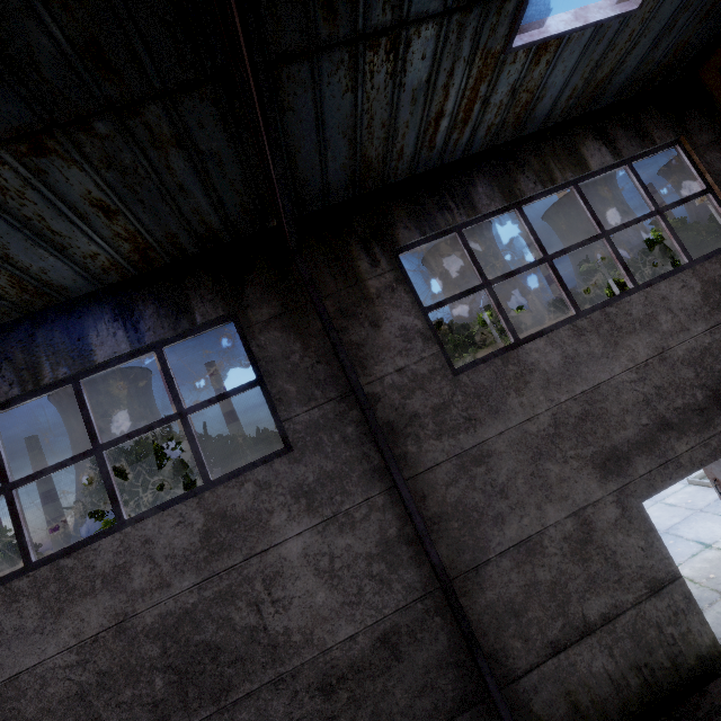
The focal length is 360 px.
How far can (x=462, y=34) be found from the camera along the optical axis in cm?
390

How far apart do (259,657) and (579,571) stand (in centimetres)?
412

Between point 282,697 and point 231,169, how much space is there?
614 cm

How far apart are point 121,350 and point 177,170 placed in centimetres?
244

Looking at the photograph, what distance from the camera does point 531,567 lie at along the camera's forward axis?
15.3ft

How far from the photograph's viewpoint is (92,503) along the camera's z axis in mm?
22297

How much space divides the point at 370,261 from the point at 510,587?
4741mm

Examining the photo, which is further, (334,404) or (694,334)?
(694,334)

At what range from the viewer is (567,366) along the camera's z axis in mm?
5219

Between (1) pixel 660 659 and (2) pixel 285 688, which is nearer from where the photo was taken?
(2) pixel 285 688

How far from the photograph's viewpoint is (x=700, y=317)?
18.2 ft

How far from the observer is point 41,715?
13.0 ft

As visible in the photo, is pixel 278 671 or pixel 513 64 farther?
pixel 513 64

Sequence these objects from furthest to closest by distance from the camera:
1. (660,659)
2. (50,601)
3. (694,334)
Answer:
(694,334) → (660,659) → (50,601)

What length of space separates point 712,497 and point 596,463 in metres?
6.00

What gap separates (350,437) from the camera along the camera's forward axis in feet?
15.7

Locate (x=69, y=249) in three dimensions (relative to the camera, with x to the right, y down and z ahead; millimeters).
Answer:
(-3386, -1290, 4191)

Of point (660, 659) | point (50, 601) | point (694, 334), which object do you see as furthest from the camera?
point (694, 334)

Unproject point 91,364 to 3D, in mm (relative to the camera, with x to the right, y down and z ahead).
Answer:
(-3529, 52, 4734)

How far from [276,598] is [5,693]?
120 inches

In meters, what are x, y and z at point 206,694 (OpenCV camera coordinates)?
(-1.76, 3.82, 4.12)

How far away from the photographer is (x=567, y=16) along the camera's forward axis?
4430 millimetres

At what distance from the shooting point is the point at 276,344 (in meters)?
4.96
